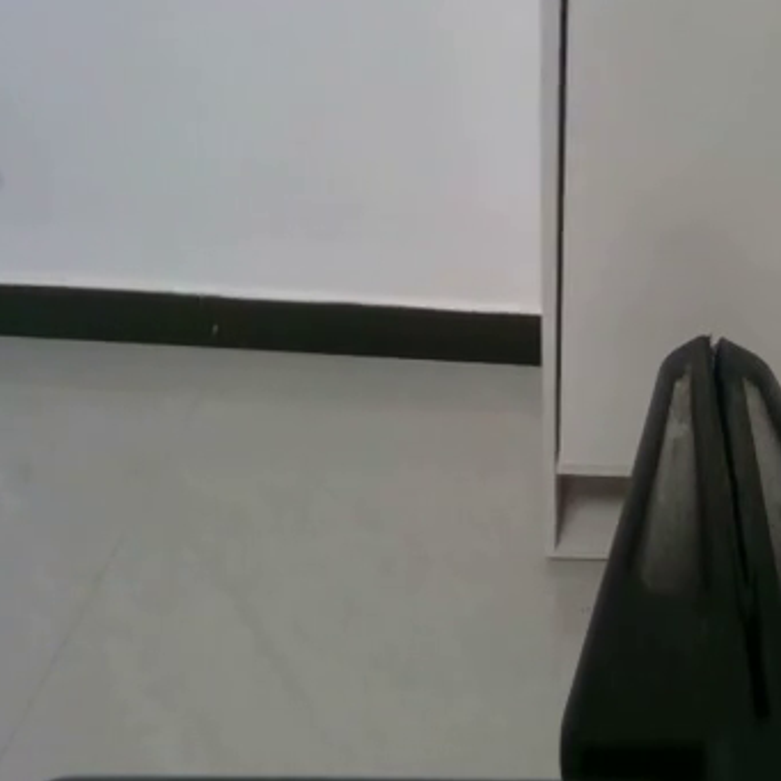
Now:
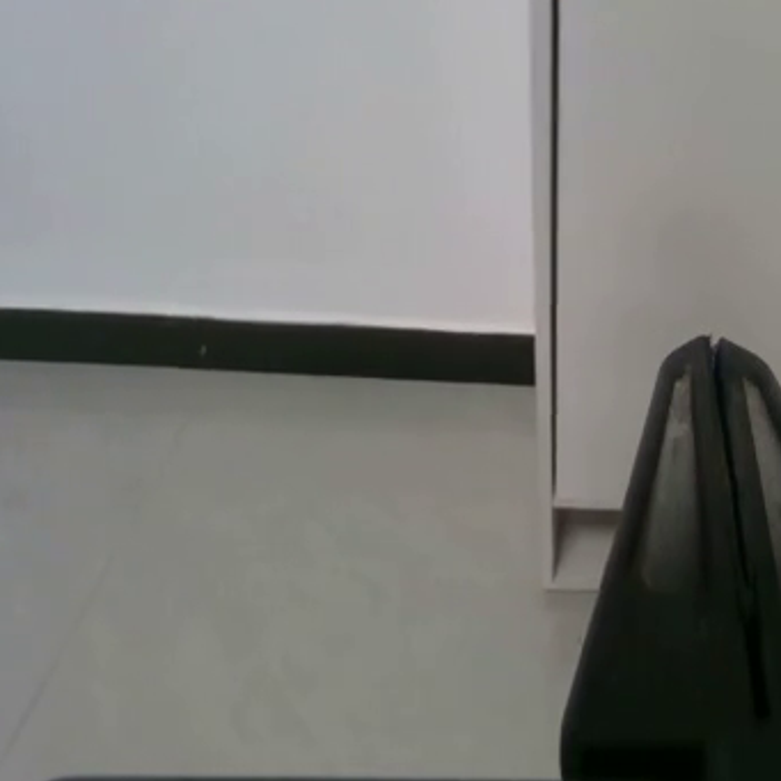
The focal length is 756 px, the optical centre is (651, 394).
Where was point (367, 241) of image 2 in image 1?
[375, 222]
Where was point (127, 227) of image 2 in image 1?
[141, 208]
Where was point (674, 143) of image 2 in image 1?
[674, 109]
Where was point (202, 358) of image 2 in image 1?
[212, 337]
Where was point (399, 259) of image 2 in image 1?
[406, 240]
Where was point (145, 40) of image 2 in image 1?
[162, 22]
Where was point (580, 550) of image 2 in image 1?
[583, 520]
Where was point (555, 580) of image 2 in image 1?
[558, 548]
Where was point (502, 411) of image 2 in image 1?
[509, 391]
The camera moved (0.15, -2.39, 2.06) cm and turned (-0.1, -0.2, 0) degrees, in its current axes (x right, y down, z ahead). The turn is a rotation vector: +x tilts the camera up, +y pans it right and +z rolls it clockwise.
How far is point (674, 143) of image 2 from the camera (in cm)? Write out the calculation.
Match in image 1: (674, 109)
Lens distortion: small
Corrected for the turn = (674, 109) rotated by (0.1, 0.2, 0) degrees = (677, 107)
Shift in y = 107 - 143 = -36 px
Pixels from centre = 107 - 394 = -287 px
Depth = (focal length · move down - pixels from centre · move ahead) / shift = (756 · (-2.39) - (-287) · 2.06) / (-36) = (-1806.84 - (-591.22)) / (-36) = -1215.62 / (-36) = 33.8 cm
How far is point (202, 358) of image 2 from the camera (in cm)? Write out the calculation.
Match in image 1: (212, 337)
Lens distortion: small
Corrected for the turn = (212, 337) rotated by (0.1, 0.2, 0) degrees = (215, 336)
Shift in y = 336 - 358 = -22 px
Pixels from centre = 336 - 394 = -58 px
Depth = (focal length · move down - pixels from centre · move ahead) / shift = (756 · (-2.39) - (-58) · 2.06) / (-22) = (-1806.84 - (-119.48)) / (-22) = -1687.36 / (-22) = 76.7 cm
